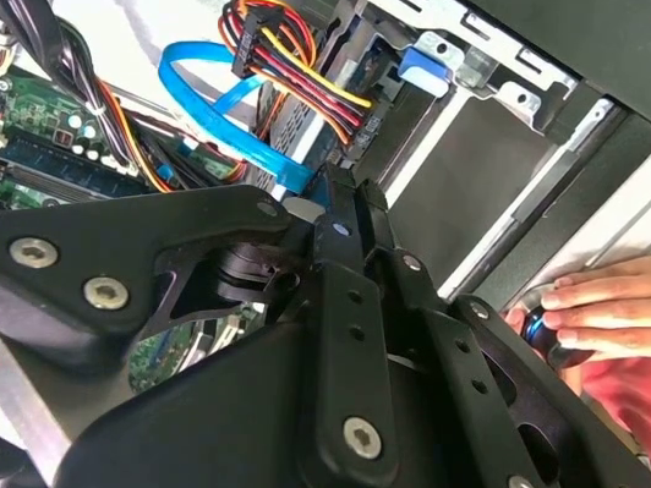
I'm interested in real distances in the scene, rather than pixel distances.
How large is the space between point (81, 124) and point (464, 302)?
0.263m

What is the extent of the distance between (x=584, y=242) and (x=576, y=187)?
11.30 inches

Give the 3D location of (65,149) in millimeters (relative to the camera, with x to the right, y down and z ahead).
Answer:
(-164, -59, 298)

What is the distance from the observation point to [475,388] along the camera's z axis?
0.085 m

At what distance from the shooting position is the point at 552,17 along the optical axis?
138mm

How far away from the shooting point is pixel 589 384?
79.9cm

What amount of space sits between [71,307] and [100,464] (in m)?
0.022

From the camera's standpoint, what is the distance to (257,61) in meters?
0.162

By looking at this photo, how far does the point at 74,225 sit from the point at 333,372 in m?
0.047

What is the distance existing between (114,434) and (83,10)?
0.295 meters

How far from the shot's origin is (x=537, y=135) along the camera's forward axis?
194mm

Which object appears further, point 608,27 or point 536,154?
point 536,154

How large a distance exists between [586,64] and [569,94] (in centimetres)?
1.3

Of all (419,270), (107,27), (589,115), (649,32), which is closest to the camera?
(419,270)

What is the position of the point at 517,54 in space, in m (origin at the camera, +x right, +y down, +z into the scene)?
(0.059, -0.058, 0.148)

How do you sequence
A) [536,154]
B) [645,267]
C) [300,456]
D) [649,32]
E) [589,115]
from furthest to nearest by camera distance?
1. [645,267]
2. [536,154]
3. [589,115]
4. [649,32]
5. [300,456]

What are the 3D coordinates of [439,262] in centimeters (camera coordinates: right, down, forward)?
(5.3, 0.8, 22.7)

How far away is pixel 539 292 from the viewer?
444 millimetres

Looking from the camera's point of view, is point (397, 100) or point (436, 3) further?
point (397, 100)

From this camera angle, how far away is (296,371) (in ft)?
0.256

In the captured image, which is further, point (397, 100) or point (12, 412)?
point (397, 100)

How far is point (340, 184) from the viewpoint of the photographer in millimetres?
145

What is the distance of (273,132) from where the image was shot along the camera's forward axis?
24.2 cm
